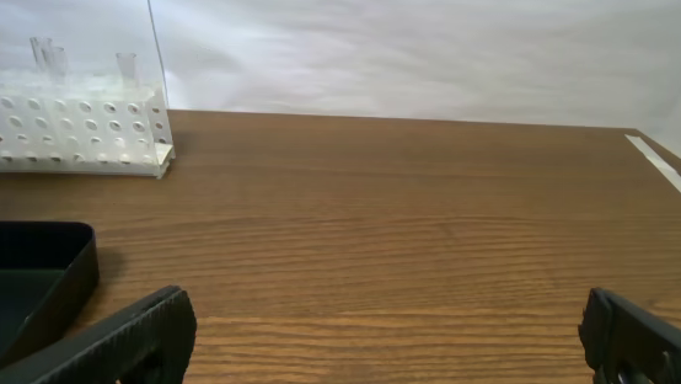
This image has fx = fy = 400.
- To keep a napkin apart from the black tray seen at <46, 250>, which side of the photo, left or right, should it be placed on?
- Right.
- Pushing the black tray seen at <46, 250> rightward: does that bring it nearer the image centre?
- Yes.
